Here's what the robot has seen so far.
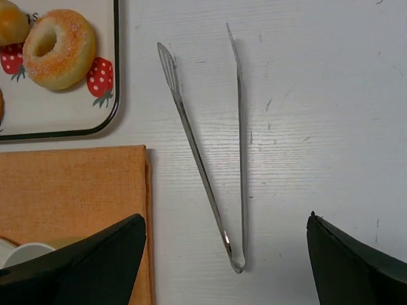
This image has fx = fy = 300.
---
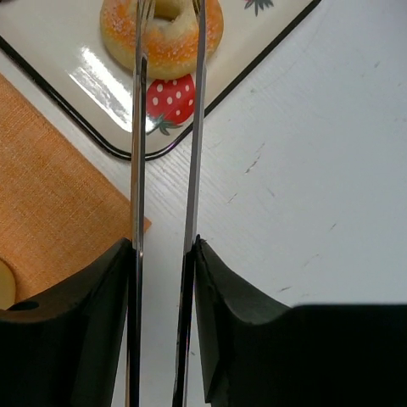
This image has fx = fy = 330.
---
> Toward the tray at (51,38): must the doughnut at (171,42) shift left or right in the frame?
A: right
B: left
B: left
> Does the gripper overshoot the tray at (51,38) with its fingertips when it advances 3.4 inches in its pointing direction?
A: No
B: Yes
A: No
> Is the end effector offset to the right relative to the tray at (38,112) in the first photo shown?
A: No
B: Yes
B: Yes
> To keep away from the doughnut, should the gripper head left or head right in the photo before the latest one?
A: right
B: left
A: right
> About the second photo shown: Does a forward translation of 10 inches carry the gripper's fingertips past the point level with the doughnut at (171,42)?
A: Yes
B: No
A: Yes
